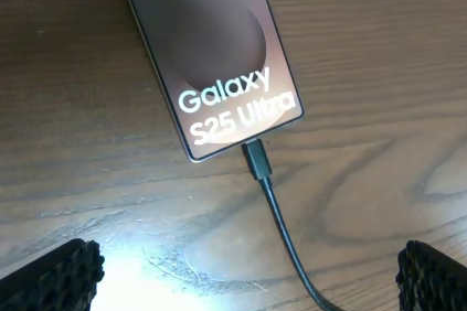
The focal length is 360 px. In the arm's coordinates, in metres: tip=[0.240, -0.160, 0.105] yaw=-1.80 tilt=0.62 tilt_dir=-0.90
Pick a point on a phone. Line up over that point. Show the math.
Phone: at (209, 36)
Spot straight below the gripper: (163, 197)
Gap right in the picture: about 0.021 m
Gap up in the picture: about 0.090 m
Picture right, in the arm's axes = (cos(yaw), sin(yaw)) = (cos(-1.80), sin(-1.80)) = (-0.227, -0.974)
Picture up, in the arm's axes = (-sin(yaw), cos(yaw)) = (0.974, -0.227)
Move = gap right * picture right + gap up * picture up = 0.021 * (-0.227, -0.974) + 0.090 * (0.974, -0.227) = (0.083, -0.041) m
New position = tip + move = (0.240, -0.160) + (0.083, -0.041) = (0.323, -0.201) m
Length of the move = sqrt(0.083^2 + (-0.041)^2) = 0.093 m
Lined up before the move (within 0.02 m)? 0.093 >= 0.02, so no
